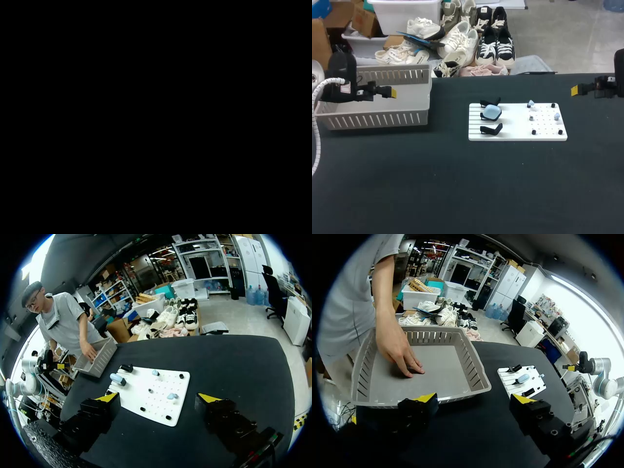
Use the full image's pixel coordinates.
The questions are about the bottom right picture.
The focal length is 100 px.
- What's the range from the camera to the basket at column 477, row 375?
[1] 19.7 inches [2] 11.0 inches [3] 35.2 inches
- [2]
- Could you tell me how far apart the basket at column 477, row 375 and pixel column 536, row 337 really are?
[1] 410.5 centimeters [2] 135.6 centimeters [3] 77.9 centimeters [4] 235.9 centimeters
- [4]
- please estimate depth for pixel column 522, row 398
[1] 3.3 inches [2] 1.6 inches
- [1]
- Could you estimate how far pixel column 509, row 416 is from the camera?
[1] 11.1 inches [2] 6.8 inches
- [1]
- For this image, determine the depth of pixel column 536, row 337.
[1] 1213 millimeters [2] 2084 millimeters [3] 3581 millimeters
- [2]
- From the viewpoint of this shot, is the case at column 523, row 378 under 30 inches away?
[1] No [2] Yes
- [2]
